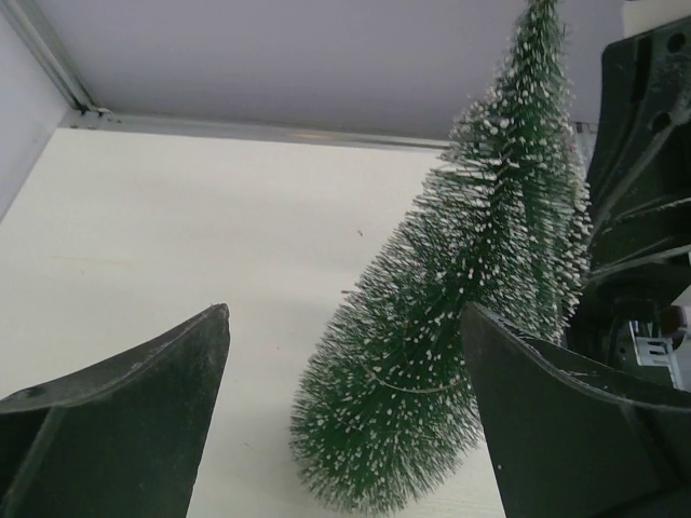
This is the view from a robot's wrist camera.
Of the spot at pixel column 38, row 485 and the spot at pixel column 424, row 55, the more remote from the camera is the spot at pixel column 424, row 55.
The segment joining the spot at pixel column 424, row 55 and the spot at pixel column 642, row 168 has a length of 45.1 centimetres.
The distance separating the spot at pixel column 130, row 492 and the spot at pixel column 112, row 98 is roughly 77.3 centimetres.
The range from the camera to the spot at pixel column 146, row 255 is 53.7 centimetres.
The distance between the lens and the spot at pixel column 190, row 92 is 66.9 centimetres.
